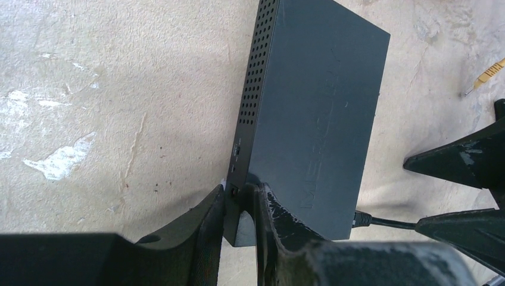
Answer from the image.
[INFO] sideways move to the yellow plug: Right 26.1 centimeters.
[INFO] TCP to the yellow plug along tool axis: 16.1 centimeters.
